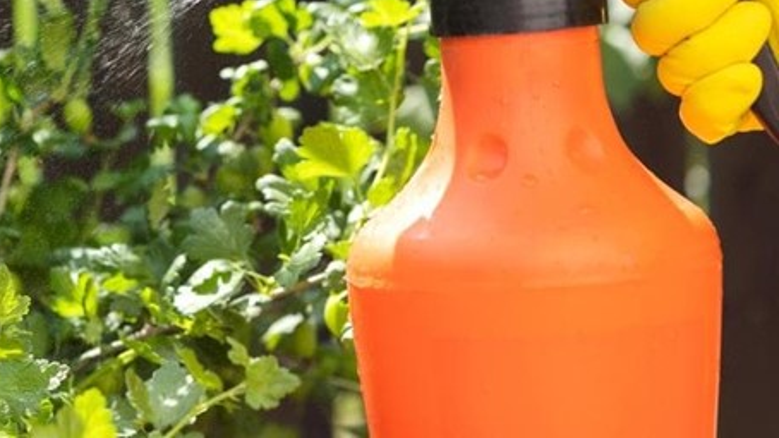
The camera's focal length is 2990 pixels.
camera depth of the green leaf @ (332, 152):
52 inches.
